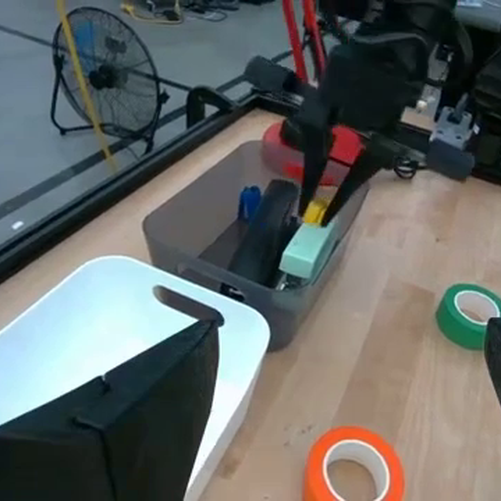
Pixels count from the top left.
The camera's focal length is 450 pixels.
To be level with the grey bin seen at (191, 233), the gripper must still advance 29.8 cm.
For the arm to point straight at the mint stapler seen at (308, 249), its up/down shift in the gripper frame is 7.1 cm down.
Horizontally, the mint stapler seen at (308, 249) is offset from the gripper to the left.
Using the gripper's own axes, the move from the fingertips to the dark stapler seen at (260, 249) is 5.2 cm left, 7.4 cm down and 27.4 cm forward.
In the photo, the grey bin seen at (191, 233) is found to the left of the gripper.
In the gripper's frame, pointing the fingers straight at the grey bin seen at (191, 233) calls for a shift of 11.8 cm left and 6.7 cm down.
